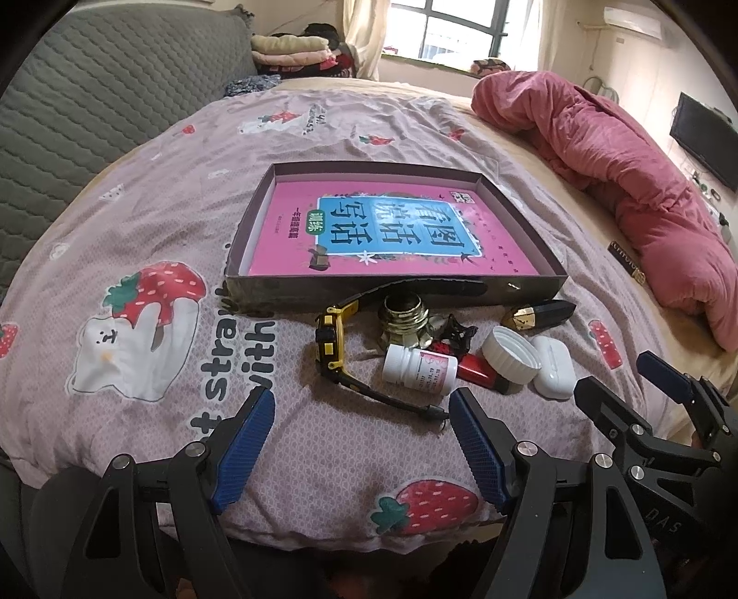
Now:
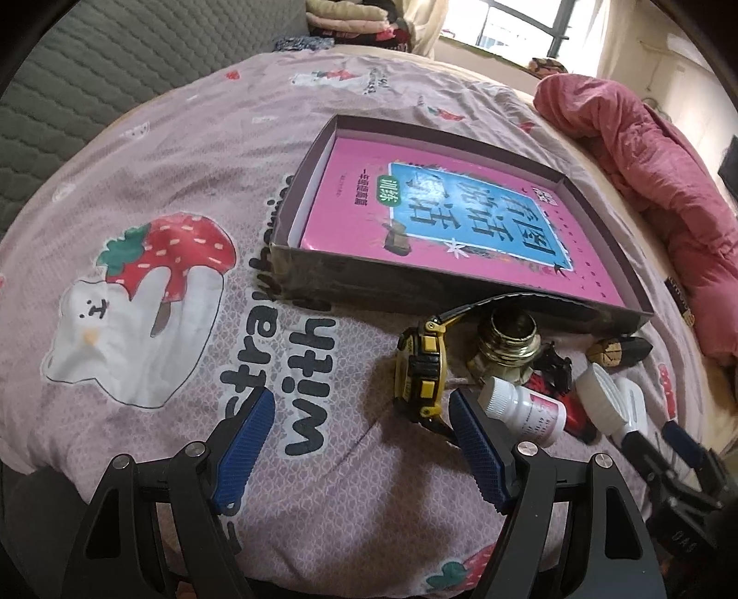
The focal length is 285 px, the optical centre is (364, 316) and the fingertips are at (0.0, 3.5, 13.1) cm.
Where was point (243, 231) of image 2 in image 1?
[209, 270]
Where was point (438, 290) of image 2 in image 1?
[349, 291]
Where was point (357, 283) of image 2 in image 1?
[288, 294]
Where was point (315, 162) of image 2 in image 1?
[258, 208]
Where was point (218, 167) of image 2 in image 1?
[185, 223]
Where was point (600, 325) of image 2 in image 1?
[508, 295]
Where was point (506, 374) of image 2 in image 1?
[405, 341]
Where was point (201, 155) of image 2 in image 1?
[171, 213]
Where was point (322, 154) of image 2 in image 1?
[263, 200]
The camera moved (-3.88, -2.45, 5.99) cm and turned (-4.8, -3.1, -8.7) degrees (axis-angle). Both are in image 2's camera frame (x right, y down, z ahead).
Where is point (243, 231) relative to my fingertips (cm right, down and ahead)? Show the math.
In image 1: (209, 270)
Lens distortion: too large to triangulate
Depth by eye: about 17.7 cm
Right of the camera: about -8.3 cm
Down from the camera: about -5.8 cm
From the fingertips = (right, down, depth) - fingertips = (-8.3, -5.8, 17.7) - (0.0, 3.5, 13.1) = (-8.3, -9.3, 4.6) cm
Between the fingers? no
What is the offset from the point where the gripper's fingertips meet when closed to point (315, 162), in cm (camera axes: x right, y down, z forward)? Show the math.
In image 1: (258, 208)
Lens distortion: too large to triangulate
Depth by eye: about 20.3 cm
Right of the camera: about -3.9 cm
Down from the camera: about -12.4 cm
From the fingertips = (right, down, depth) - fingertips = (-3.9, -12.4, 20.3) - (0.0, 3.5, 13.1) = (-3.9, -15.9, 7.2) cm
Between the fingers? no
